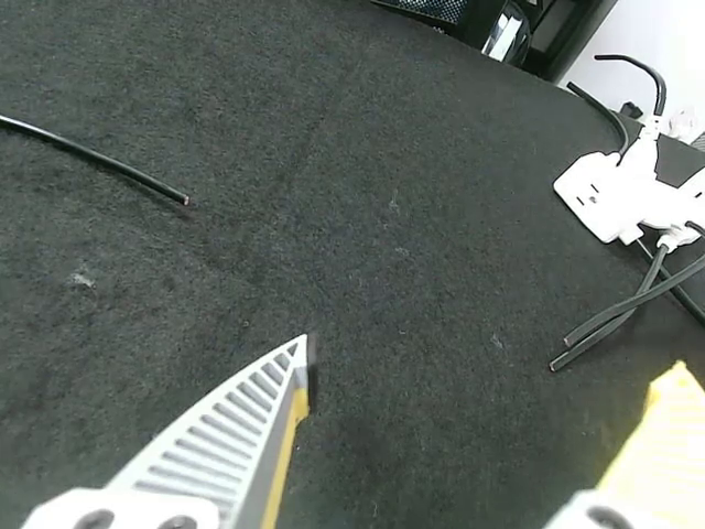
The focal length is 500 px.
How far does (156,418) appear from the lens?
0.176 m

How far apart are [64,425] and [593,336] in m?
0.233

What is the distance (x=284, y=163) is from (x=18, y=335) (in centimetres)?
14.2

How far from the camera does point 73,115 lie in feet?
0.795

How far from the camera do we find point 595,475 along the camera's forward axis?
210 mm

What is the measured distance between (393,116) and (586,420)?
197mm

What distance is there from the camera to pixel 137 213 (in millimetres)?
221

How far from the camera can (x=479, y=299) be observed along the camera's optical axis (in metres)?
0.246

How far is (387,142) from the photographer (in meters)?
0.294

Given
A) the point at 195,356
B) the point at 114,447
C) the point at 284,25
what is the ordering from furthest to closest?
the point at 284,25 > the point at 195,356 > the point at 114,447

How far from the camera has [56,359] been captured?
178 millimetres

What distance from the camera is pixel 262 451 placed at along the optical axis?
8.9cm

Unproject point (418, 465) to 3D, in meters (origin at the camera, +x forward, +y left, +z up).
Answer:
(0.191, -0.029, -0.078)

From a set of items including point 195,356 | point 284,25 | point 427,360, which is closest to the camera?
point 195,356

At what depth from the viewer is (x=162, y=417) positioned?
0.578 feet

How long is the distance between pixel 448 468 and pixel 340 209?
12.9 centimetres

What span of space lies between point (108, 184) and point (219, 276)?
0.220ft

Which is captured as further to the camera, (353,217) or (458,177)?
(458,177)

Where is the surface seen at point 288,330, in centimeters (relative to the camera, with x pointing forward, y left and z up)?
(20.8, 2.2, -2.9)

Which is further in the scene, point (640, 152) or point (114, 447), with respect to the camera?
point (640, 152)

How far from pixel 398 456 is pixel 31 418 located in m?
0.128

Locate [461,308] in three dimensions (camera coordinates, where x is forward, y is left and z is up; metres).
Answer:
(0.239, -0.057, -0.023)
